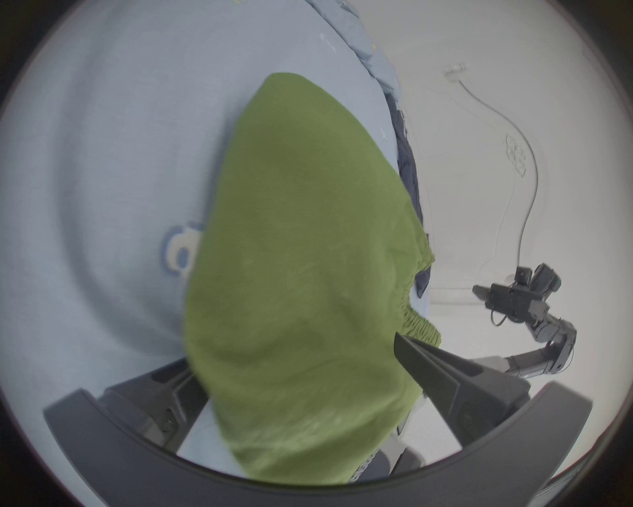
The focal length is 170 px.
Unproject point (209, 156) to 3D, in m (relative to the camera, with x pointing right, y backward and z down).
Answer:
(-0.051, -0.067, -0.047)

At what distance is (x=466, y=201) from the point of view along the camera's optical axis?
24.34 inches

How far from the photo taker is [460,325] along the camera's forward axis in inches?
24.19

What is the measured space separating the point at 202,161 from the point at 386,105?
64.4 cm

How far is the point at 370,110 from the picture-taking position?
11.40 inches

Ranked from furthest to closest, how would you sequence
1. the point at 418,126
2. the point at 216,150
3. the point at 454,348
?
the point at 418,126 > the point at 454,348 > the point at 216,150

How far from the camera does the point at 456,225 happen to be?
0.66 meters

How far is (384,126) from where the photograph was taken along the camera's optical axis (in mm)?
362

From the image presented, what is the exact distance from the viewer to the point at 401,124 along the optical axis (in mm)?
528

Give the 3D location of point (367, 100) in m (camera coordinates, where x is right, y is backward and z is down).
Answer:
(0.111, -0.286, -0.333)

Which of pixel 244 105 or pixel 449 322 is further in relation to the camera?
pixel 449 322

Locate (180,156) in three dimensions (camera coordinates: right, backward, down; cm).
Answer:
(-5.9, -5.6, -4.2)

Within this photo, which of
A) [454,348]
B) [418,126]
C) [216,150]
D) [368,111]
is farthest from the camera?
[418,126]

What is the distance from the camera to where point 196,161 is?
62 mm

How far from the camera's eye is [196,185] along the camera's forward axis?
2.48 inches

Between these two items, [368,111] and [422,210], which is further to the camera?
[422,210]

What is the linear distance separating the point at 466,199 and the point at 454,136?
354mm

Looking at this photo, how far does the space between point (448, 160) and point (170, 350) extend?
1073 mm

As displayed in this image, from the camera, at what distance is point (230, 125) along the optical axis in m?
0.07

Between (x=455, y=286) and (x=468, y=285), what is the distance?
2.47 inches

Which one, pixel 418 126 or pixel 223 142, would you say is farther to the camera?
pixel 418 126

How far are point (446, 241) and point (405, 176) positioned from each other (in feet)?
1.64

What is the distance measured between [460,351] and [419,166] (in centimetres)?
96.0
